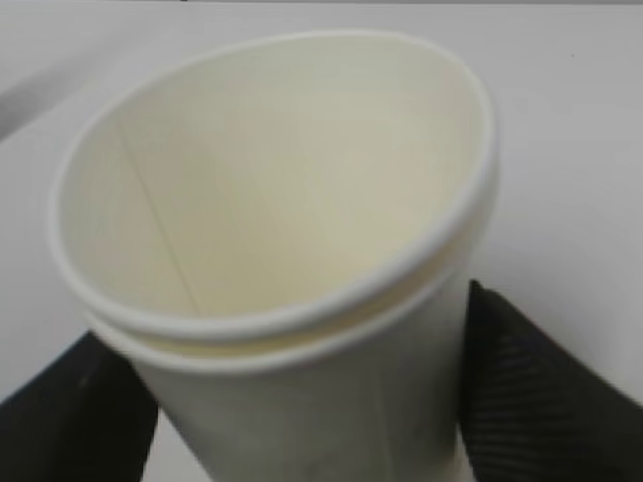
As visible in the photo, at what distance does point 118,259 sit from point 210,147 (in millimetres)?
30

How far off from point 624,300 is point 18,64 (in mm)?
411

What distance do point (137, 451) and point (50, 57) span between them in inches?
15.52

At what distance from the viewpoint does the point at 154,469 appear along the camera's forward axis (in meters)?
0.169

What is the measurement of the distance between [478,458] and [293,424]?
0.134 ft

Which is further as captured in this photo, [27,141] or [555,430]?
[27,141]

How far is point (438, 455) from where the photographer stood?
0.389 ft

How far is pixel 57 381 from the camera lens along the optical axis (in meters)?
0.089

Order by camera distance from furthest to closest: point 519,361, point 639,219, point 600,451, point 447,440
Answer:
point 639,219 > point 447,440 > point 519,361 > point 600,451

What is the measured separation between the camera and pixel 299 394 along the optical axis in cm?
8.2

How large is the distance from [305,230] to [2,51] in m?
0.419

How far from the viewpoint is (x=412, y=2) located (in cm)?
38.6

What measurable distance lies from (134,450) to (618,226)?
15.3 centimetres

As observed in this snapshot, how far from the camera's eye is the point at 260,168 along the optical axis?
5.31 inches

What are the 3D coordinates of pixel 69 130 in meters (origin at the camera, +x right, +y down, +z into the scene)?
(-0.130, -0.057, 0.339)

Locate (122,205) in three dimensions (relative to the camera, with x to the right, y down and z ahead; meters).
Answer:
(-0.034, -0.006, 0.114)

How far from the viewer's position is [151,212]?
122 millimetres

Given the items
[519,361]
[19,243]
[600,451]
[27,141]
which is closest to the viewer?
[600,451]

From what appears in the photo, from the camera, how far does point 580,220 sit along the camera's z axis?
20.4 cm

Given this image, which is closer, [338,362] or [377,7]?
[338,362]

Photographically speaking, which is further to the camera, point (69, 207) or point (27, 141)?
point (27, 141)

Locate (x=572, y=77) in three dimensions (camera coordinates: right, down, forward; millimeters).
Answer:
(102, -67, 269)

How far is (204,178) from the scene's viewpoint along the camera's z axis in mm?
130
